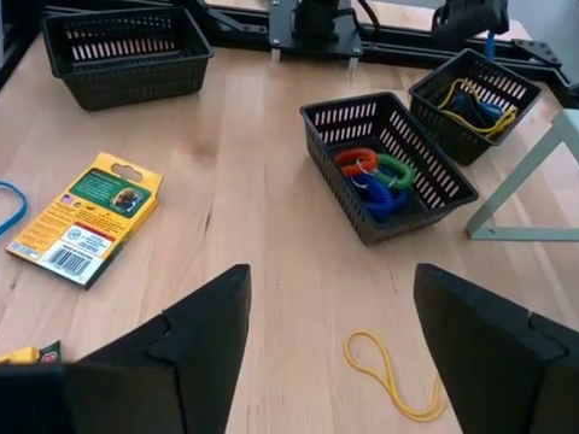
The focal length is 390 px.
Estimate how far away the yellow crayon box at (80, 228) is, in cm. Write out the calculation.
Physical size ≈ 11.2 cm
Opposite edges: (47, 268), (135, 165)
Size in pixels = √((135 - 47)² + (268 - 165)²) = 135 px
Distance from the camera = focal length · physical size / size in pixels = 390 · 11.2 / 135 = 32.4 cm
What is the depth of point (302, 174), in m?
0.404
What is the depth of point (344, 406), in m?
0.276
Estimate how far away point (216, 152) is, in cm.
40.5
